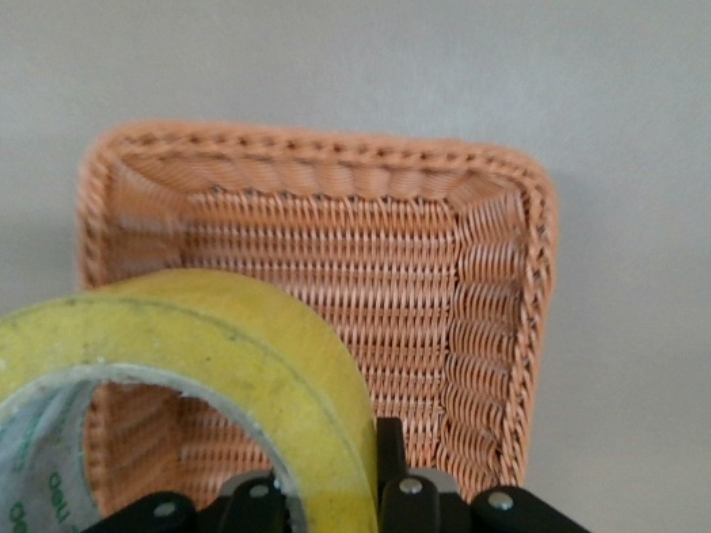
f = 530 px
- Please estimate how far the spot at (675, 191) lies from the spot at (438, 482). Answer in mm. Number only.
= 271
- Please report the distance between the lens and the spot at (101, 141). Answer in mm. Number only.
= 259
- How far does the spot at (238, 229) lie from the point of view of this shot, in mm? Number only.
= 324
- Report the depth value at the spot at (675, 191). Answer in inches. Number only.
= 12.9
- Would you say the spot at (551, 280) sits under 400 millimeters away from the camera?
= Yes
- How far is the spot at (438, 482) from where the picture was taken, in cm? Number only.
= 16.3
